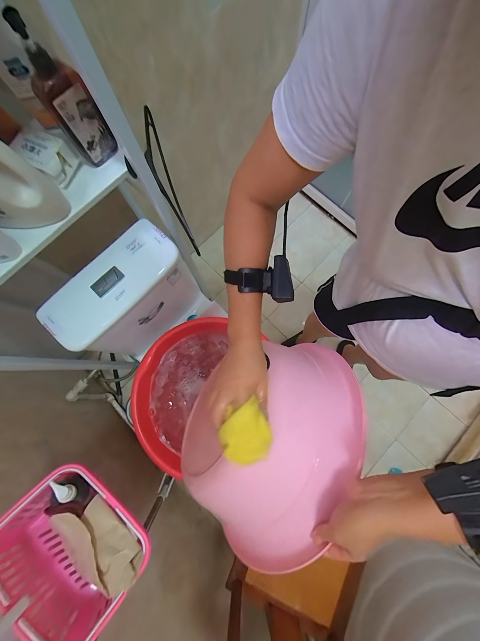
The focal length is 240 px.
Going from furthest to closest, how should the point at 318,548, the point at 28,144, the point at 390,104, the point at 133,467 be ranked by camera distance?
the point at 133,467
the point at 28,144
the point at 318,548
the point at 390,104

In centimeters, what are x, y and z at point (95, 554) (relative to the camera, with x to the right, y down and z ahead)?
(-29.0, 47.1, 48.5)

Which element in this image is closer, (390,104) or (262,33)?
(390,104)

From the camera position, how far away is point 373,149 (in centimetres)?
20.8

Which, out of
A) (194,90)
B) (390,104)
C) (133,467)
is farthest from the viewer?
(133,467)

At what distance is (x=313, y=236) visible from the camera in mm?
1573

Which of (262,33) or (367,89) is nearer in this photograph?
(367,89)

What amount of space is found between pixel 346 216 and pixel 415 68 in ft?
5.11

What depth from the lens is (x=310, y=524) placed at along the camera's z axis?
0.38 metres

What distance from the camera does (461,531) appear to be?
0.836ft

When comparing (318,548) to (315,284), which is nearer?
(318,548)

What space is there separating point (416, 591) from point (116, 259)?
1.31 m

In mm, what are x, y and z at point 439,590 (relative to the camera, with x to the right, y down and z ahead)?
(589, 794, 712)

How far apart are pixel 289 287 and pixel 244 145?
1.25m

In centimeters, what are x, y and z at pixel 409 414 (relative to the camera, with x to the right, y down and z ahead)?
(89.8, 49.9, 128.1)

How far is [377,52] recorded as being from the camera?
0.524ft

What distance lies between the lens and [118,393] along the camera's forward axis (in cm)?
132.6

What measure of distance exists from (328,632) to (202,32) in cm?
188.6

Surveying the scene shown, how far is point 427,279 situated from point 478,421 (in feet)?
4.75

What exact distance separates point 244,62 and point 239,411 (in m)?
1.26

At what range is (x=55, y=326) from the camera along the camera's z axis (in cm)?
60.4

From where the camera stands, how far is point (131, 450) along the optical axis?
1.11 m

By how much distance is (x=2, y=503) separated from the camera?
589mm
